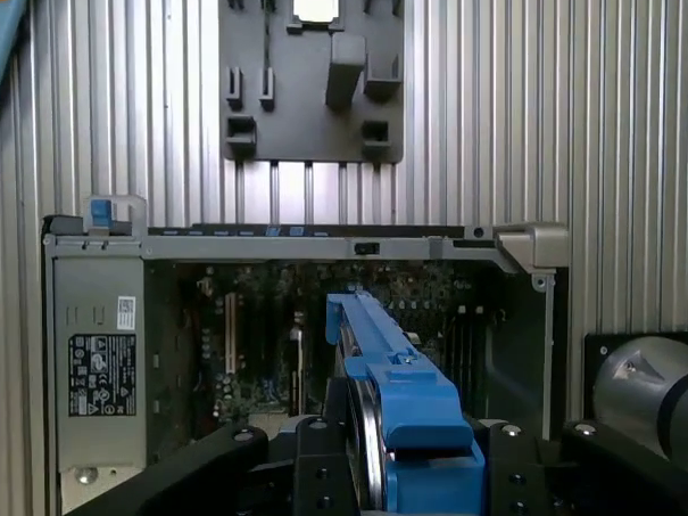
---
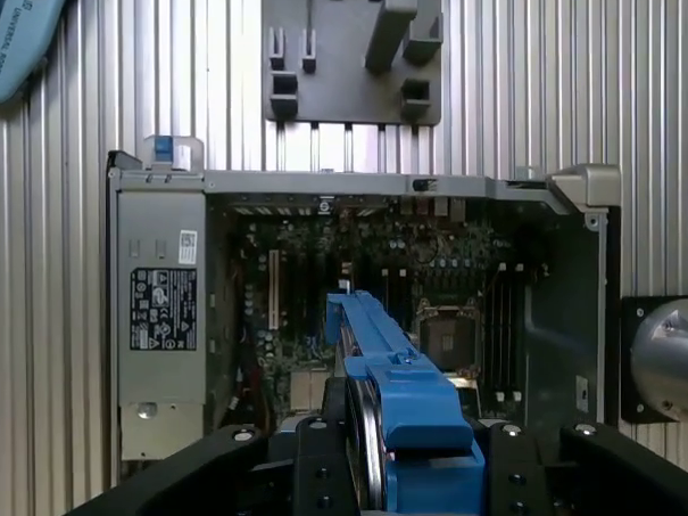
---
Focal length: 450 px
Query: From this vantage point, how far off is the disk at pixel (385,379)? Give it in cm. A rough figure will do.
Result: About 13 centimeters
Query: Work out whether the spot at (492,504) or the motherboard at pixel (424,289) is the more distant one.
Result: The motherboard at pixel (424,289)
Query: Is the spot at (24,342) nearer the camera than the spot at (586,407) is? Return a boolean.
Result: False
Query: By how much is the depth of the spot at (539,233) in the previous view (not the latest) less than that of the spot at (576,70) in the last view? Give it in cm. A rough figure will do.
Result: 18 centimeters
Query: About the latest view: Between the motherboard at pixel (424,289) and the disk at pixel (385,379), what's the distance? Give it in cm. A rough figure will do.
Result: About 40 centimeters
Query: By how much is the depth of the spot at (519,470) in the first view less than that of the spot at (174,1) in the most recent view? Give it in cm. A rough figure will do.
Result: 42 centimeters
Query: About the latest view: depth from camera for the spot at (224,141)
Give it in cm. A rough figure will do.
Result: About 52 centimeters
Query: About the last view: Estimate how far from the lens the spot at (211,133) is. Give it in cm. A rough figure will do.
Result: About 52 centimeters
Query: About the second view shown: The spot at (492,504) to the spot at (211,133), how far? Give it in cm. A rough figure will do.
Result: About 51 centimeters
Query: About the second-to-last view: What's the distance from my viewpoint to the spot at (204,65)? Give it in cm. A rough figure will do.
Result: About 51 centimeters
